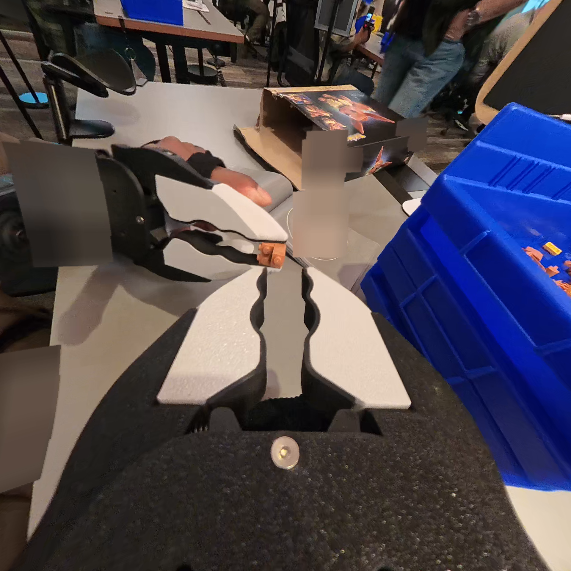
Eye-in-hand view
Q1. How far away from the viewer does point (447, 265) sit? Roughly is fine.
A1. 20 centimeters

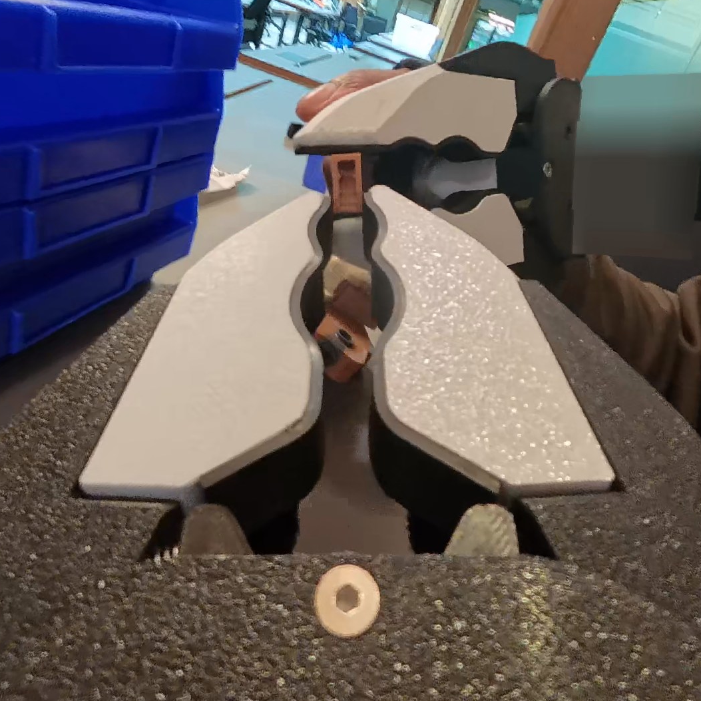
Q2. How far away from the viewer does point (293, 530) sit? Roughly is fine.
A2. 26 centimeters

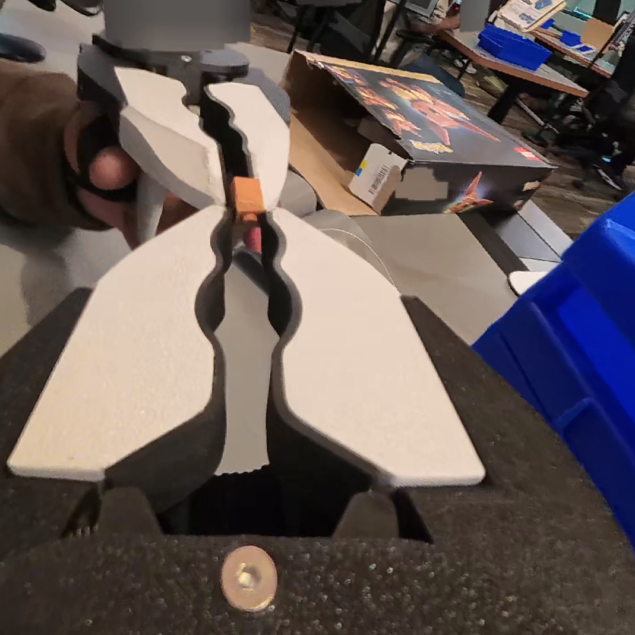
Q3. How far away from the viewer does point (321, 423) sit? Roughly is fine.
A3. 7 centimeters

